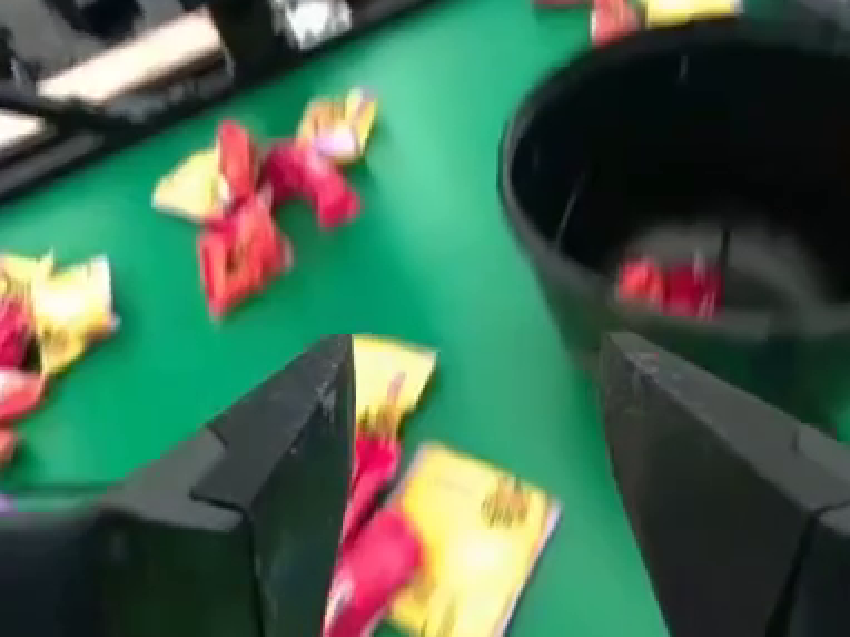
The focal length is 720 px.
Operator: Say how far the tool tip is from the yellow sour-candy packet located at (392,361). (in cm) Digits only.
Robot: 29.7
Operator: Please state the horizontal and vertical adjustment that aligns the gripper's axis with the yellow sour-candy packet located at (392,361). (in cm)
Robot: 1.9 left / 14.4 down
